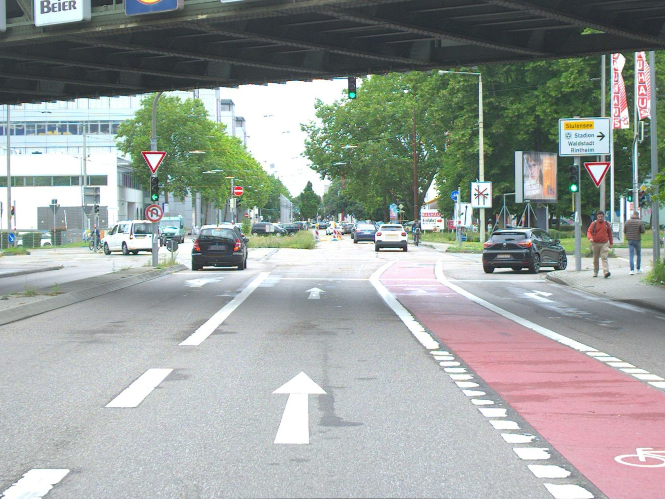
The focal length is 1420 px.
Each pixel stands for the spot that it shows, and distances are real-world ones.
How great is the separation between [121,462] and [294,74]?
26420 millimetres

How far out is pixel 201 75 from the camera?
3428 cm

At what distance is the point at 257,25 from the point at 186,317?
6.29m

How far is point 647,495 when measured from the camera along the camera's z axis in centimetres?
822

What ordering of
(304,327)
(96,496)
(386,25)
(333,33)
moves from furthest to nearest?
(333,33) → (386,25) → (304,327) → (96,496)

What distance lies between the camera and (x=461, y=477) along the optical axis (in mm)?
8850

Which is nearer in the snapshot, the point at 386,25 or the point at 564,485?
the point at 564,485

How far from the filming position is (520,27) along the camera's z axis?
2864 cm

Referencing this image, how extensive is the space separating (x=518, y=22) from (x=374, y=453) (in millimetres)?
18743

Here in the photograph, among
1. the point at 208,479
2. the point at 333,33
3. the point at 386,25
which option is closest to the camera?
the point at 208,479

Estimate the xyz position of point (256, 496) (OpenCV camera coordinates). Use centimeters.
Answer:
(-43, 140, 814)

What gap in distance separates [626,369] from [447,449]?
6125 mm

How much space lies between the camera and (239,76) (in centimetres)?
3567

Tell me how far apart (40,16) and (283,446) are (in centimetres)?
1854

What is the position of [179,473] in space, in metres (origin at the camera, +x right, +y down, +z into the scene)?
(-0.94, 1.37, 8.77)

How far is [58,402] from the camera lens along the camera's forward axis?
12177 mm

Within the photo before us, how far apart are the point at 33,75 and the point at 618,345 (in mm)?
19172

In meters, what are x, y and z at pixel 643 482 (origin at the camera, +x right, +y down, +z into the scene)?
(1.91, 1.42, 8.76)

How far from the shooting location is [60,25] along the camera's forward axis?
26.1 metres

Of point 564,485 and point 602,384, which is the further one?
point 602,384

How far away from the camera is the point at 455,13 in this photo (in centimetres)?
2680

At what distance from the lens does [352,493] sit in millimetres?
8288

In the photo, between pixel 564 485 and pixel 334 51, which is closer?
pixel 564 485
